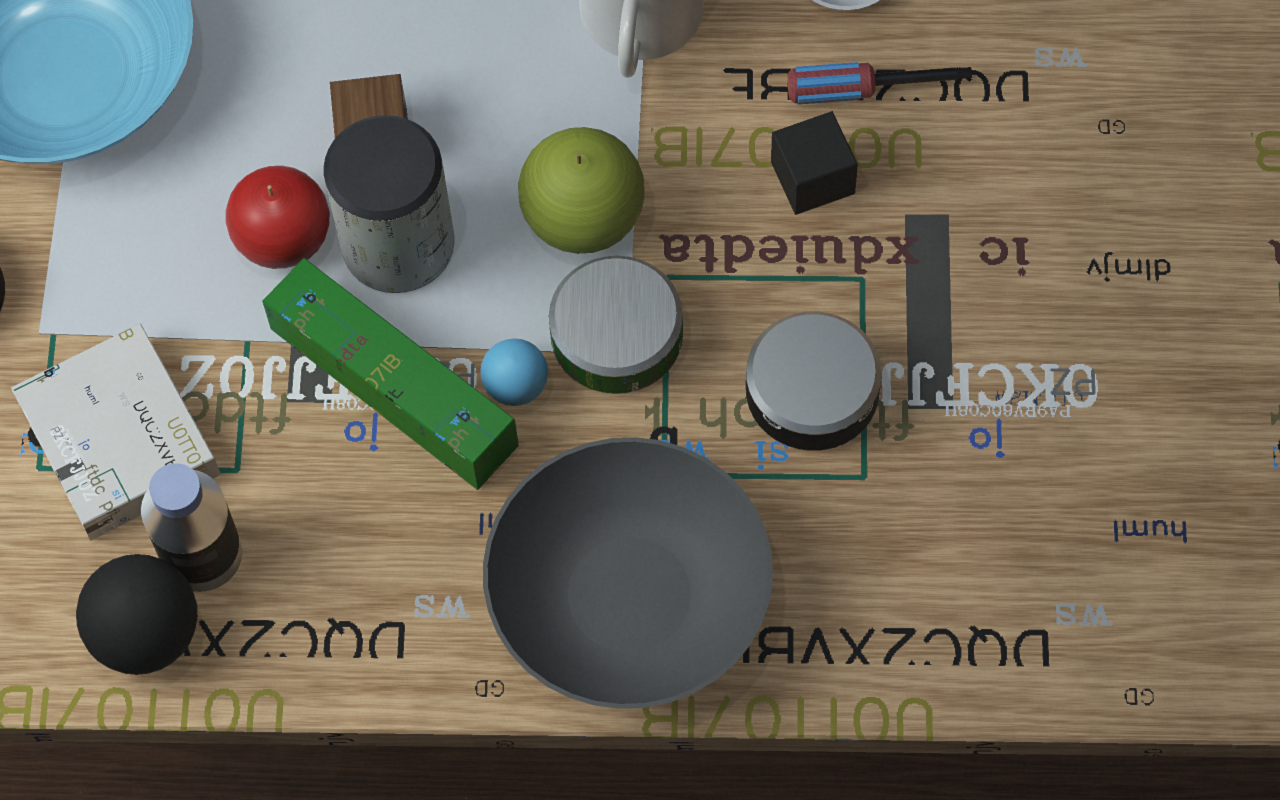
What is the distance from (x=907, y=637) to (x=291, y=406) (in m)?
0.419

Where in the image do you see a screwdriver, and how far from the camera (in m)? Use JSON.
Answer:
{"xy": [856, 81], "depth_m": 2.028}

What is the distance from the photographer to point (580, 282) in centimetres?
195.7

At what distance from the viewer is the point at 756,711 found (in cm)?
187.6

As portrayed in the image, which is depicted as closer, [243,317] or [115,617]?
[115,617]

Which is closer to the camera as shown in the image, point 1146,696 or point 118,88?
point 1146,696

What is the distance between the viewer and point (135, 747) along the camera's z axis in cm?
252.3

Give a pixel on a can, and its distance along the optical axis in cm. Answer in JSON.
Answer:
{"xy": [813, 381], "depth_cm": 192.7}

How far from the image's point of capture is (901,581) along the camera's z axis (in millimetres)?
1908

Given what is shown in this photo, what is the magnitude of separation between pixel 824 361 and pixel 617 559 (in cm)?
18.0

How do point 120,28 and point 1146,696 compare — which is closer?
point 1146,696

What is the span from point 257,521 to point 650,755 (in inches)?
26.15

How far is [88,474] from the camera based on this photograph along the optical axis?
191.8 centimetres

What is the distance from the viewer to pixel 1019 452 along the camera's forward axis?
6.373ft

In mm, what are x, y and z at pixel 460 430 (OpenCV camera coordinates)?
(-111, 19, 1907)

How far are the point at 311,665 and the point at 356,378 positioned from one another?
0.183 m

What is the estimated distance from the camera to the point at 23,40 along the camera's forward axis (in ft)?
6.806

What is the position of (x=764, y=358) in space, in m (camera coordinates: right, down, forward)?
(0.078, -0.026, 1.934)

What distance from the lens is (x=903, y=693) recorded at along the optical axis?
6.163 feet
